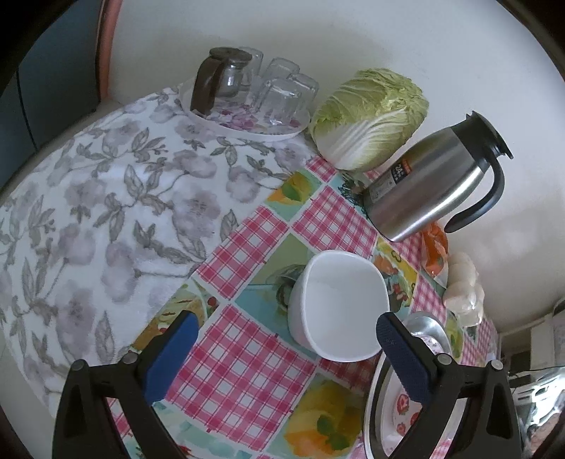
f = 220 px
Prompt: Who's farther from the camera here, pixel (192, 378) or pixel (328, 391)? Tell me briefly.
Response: Pixel (328, 391), by depth.

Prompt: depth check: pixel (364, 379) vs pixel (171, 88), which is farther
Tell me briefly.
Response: Probably pixel (171, 88).

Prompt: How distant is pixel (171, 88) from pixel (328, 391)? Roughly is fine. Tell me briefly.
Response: ~59cm

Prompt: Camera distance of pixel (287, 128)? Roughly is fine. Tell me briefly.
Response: Somewhere near 35cm.

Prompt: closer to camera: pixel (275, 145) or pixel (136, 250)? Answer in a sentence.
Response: The nearer one is pixel (136, 250).

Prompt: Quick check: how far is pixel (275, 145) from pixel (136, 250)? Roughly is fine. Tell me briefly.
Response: Roughly 27cm in a straight line.

